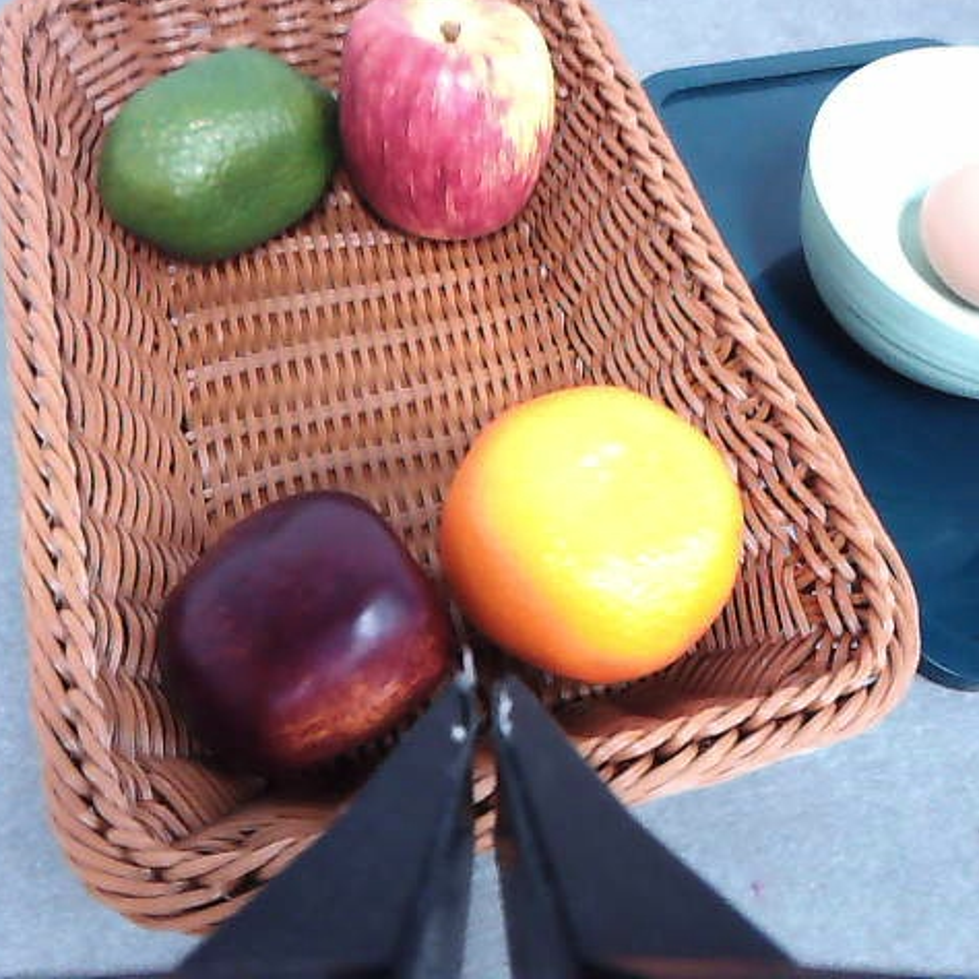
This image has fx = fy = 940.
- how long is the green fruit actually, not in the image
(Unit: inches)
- 3.1 inches
